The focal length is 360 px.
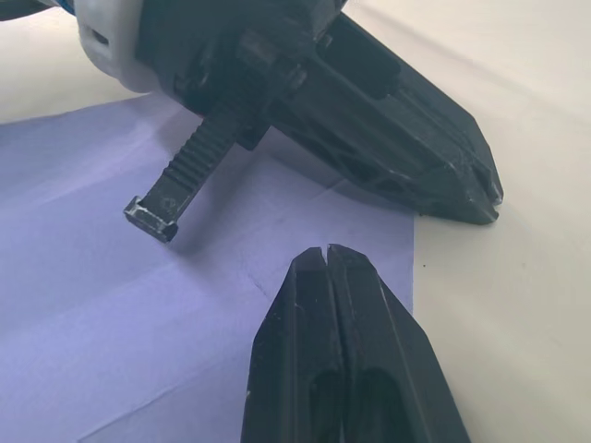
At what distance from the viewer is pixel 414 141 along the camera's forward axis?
96 millimetres

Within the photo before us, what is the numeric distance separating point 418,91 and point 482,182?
0.106 feet

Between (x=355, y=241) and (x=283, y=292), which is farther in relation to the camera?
(x=355, y=241)

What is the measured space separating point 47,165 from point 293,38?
103 mm

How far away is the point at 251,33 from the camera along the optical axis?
85mm

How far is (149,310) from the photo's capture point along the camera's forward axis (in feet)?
0.323

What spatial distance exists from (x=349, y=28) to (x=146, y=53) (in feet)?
0.189

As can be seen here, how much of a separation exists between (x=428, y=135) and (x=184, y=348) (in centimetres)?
8.6

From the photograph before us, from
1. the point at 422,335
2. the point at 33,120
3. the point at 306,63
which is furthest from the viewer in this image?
the point at 33,120

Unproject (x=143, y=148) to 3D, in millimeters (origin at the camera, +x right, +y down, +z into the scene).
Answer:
(-56, -26, 133)

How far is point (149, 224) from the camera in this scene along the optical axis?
95 millimetres

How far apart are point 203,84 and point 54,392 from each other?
3.46 inches

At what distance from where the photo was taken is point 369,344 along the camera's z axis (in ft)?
0.194

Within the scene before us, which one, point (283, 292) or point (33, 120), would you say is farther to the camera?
point (33, 120)

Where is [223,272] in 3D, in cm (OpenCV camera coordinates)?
(-2.1, 1.6, 10.5)

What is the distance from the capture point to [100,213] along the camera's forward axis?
0.116 meters

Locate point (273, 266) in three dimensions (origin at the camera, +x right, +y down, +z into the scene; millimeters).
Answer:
(-6, 14, 107)

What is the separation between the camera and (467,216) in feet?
0.362

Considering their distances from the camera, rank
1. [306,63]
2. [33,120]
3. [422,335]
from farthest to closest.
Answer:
1. [33,120]
2. [306,63]
3. [422,335]

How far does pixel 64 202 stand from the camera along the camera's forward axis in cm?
11.9

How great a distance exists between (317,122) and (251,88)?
0.020 m

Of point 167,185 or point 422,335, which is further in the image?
point 167,185

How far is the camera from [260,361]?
6.1 cm
